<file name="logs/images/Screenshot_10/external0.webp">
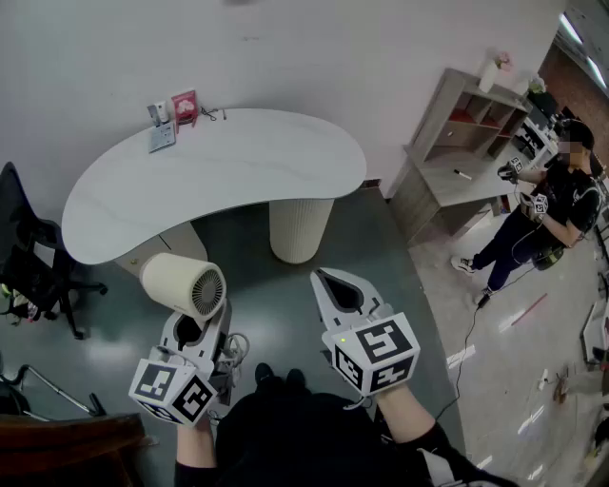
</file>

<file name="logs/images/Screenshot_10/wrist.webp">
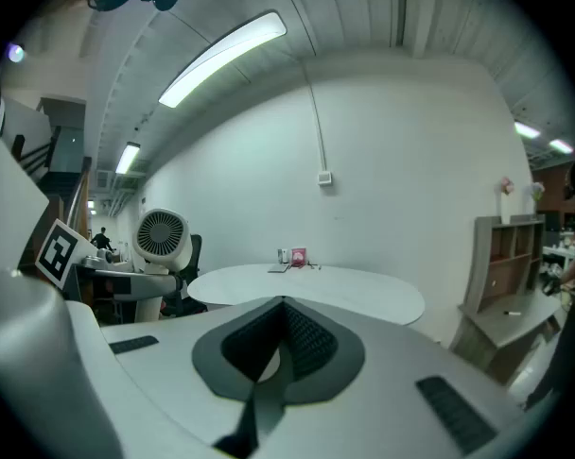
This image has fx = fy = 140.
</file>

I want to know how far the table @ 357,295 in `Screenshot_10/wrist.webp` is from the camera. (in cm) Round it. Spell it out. Fifty-three centimetres
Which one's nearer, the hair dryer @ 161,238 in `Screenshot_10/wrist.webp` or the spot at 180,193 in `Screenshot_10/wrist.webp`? The hair dryer @ 161,238 in `Screenshot_10/wrist.webp`
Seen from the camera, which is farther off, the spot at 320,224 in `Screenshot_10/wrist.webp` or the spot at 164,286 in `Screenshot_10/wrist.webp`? The spot at 320,224 in `Screenshot_10/wrist.webp`
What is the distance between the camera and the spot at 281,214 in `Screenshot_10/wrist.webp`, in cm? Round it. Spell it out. One hundred three centimetres
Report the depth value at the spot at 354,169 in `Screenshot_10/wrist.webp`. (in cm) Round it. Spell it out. Eighty-one centimetres
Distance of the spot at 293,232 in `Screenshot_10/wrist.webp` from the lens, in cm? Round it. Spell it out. One hundred centimetres
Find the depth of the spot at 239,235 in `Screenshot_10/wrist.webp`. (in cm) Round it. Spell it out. One hundred twenty centimetres
